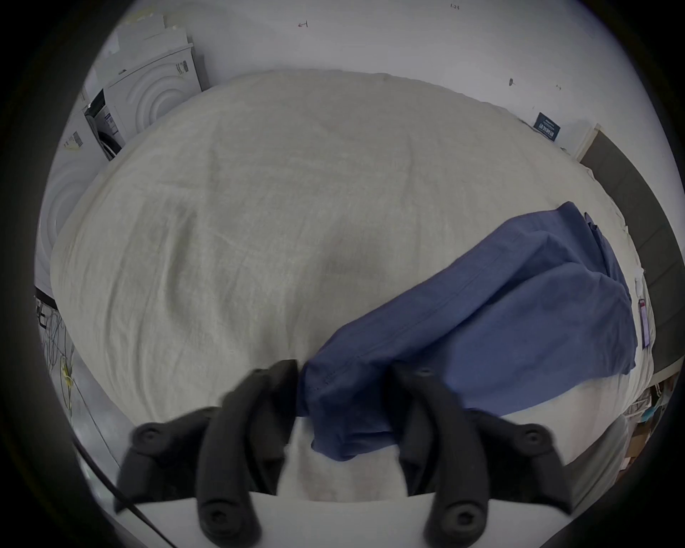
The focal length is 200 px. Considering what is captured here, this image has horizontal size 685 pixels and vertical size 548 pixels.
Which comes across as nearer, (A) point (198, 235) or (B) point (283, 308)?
(B) point (283, 308)

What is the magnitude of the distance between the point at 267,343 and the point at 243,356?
19 mm

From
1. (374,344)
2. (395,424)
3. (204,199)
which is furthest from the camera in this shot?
(204,199)

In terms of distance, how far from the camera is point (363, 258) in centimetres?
14.3

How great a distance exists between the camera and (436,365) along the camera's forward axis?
5.47 inches

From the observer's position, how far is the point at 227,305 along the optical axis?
12.4cm

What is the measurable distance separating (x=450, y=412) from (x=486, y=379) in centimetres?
11.5

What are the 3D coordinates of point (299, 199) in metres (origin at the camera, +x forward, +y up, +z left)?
(0.167, 0.066, 0.039)

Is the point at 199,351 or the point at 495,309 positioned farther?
the point at 495,309

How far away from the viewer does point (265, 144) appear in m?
0.21

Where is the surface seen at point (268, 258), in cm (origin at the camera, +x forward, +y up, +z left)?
(14.1, 1.2, 5.4)

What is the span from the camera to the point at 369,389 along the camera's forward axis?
0.412 feet

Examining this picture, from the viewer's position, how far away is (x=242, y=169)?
7.44 inches

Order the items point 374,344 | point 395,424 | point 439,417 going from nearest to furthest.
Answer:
point 439,417 < point 395,424 < point 374,344

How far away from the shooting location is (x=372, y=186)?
176 millimetres

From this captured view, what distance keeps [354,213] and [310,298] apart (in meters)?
0.08

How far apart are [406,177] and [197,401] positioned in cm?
26.1

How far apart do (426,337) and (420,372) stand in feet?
0.14

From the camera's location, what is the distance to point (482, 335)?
14.4 cm

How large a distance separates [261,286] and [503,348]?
215mm

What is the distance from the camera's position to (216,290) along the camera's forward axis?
0.13 meters

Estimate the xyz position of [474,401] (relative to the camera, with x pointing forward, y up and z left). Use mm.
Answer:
(129, -111, -115)

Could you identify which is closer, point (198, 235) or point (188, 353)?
point (188, 353)
